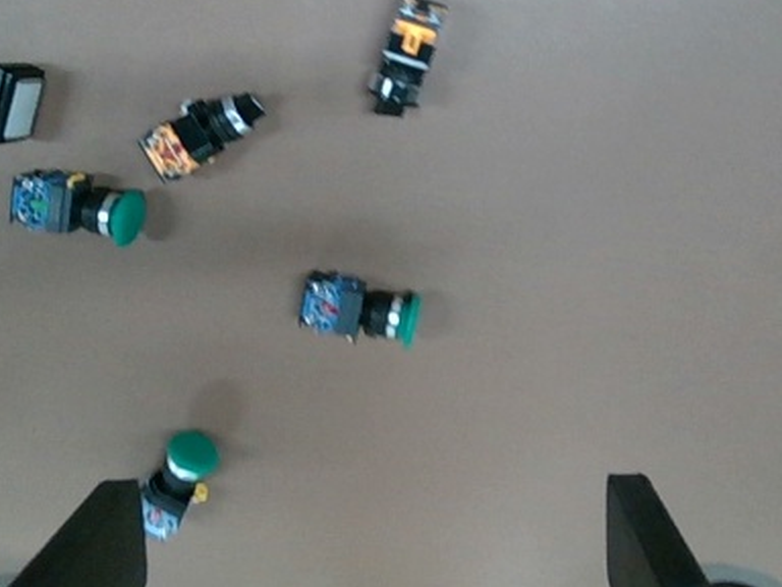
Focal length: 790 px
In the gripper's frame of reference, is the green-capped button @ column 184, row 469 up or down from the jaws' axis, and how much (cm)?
17.1 down
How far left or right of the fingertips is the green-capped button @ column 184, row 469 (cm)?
15.7 to the left
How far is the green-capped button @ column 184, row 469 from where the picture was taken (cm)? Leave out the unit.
55.0
